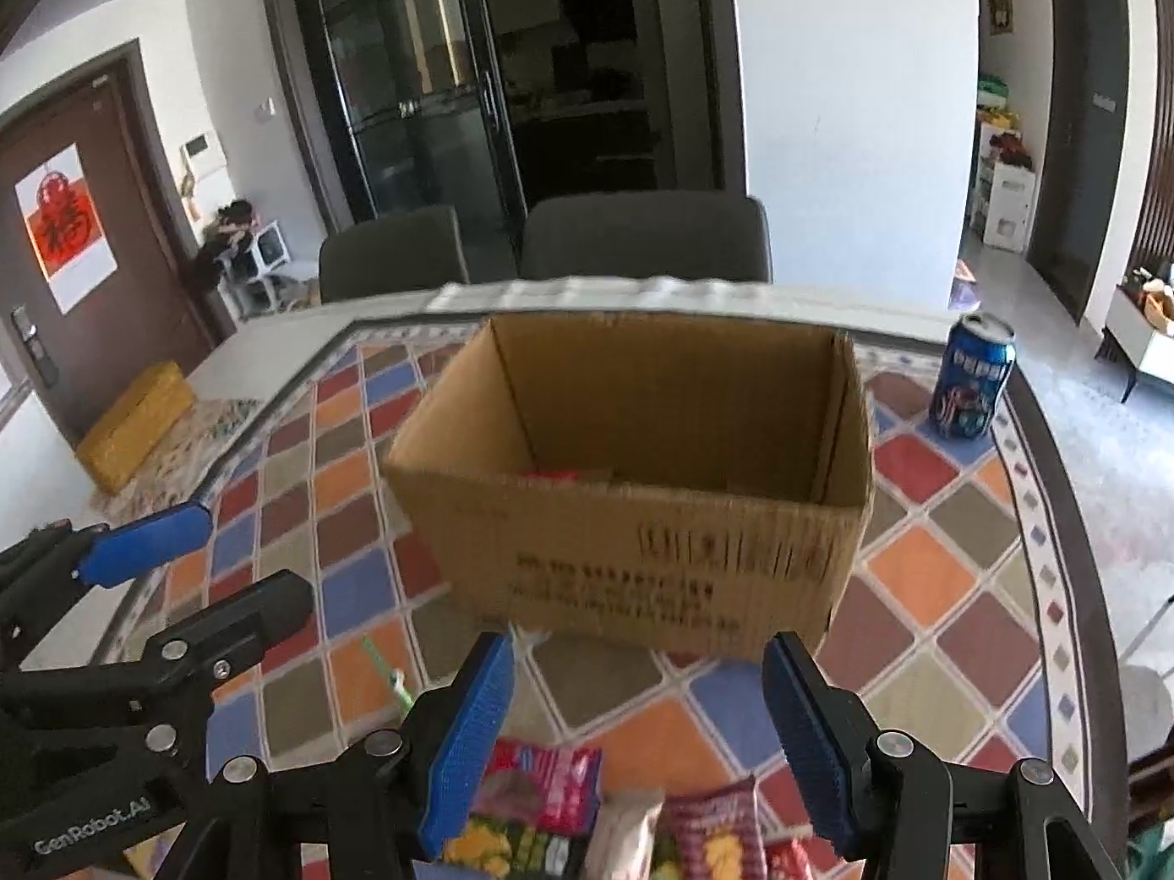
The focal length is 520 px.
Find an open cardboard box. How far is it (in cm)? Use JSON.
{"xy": [655, 544], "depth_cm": 22.2}
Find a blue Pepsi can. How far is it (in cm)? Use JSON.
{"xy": [974, 375], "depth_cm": 35.6}
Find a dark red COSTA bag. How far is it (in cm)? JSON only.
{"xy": [723, 860], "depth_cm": 20.9}
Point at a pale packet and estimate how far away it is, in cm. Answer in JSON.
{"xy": [625, 840], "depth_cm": 21.3}
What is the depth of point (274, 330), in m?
0.830
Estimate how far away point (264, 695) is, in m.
0.312
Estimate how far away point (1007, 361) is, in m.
0.337
